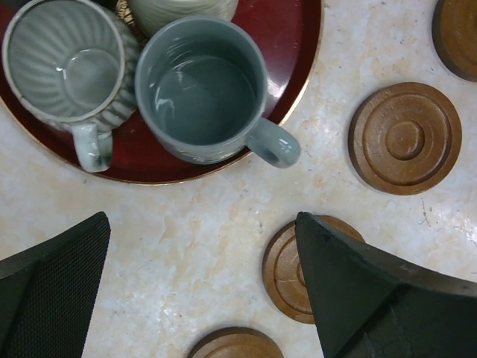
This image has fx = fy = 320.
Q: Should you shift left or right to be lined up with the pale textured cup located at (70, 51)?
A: left
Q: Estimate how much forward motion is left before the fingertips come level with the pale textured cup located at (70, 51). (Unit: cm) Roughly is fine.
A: 18
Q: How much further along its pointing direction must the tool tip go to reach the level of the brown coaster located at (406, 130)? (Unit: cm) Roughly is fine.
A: 16
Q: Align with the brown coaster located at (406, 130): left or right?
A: right
